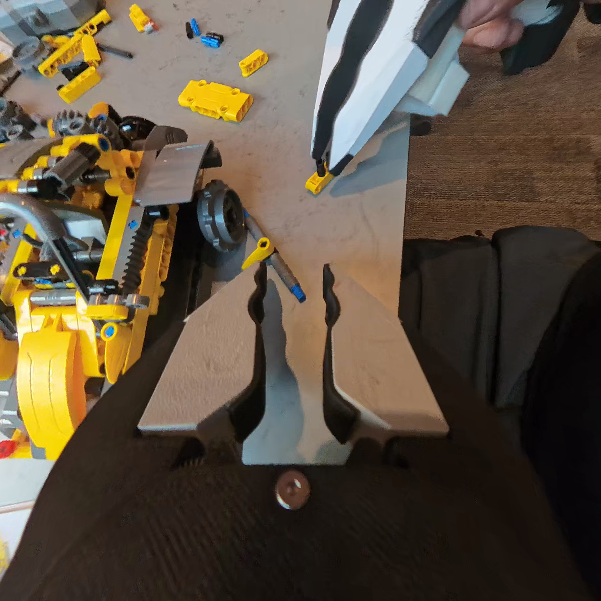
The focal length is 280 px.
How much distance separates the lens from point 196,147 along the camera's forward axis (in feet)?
0.42

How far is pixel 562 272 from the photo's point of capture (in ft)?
0.77

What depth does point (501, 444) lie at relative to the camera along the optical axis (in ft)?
0.20

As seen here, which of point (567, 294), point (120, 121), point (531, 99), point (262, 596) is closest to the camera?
point (262, 596)

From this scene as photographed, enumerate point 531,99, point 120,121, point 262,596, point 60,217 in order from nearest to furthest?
point 262,596
point 60,217
point 120,121
point 531,99

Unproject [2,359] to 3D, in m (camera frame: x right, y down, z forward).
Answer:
(-0.135, 0.026, 0.126)

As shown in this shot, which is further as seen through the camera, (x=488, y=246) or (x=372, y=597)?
(x=488, y=246)

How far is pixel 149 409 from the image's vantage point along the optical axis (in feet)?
0.22

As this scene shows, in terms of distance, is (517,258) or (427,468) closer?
(427,468)

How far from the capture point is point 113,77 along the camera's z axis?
24.5cm

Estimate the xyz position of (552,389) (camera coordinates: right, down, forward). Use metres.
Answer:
(0.167, 0.059, 0.193)

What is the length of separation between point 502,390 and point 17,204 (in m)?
0.29

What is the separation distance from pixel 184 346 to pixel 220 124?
0.641 feet

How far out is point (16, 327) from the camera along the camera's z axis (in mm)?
124

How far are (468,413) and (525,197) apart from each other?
41.98 inches

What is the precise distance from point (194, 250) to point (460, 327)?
22.1 cm

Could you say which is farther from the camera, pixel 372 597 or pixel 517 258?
pixel 517 258

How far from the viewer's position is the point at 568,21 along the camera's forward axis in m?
0.15

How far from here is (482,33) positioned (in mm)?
149

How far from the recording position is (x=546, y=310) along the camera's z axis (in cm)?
22.3

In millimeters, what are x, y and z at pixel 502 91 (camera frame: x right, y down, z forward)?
(692, -724, 964)

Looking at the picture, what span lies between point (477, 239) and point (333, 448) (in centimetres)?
26.7

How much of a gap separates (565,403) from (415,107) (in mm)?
198
